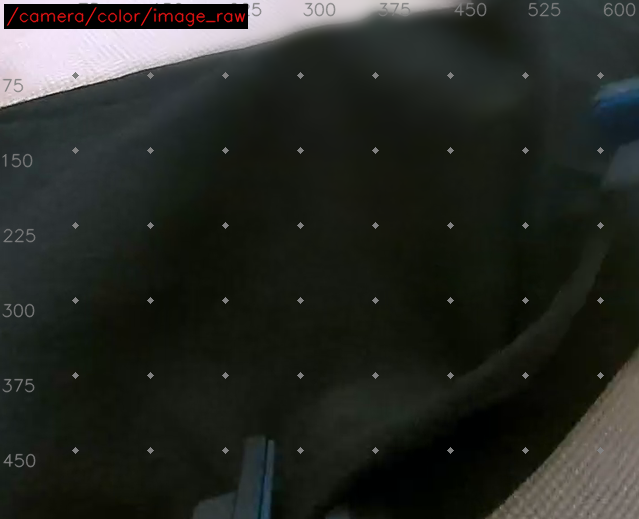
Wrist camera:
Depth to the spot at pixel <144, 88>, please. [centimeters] approximately 20.5 centimetres
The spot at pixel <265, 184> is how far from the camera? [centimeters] approximately 17.3 centimetres
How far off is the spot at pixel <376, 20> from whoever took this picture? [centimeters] approximately 23.7 centimetres
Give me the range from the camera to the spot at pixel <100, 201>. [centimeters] approximately 15.6 centimetres
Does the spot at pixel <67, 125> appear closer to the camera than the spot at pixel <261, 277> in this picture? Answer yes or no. no
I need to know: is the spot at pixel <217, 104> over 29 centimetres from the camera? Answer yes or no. no
